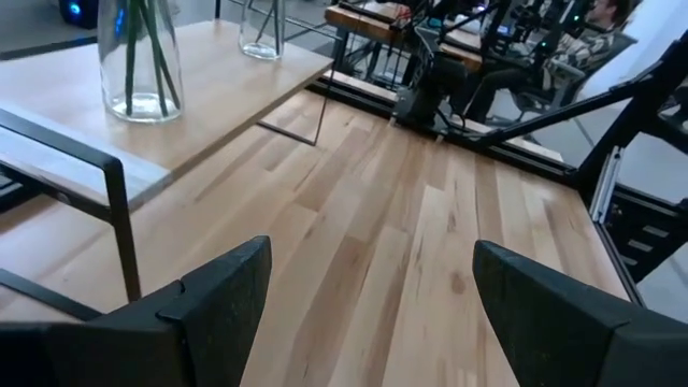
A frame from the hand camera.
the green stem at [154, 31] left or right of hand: left
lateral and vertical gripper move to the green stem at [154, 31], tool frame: 15.1 cm to the left; 8.3 cm up
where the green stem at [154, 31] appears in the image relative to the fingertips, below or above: above
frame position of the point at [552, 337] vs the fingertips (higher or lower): lower
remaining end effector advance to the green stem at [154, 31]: 18.1 cm
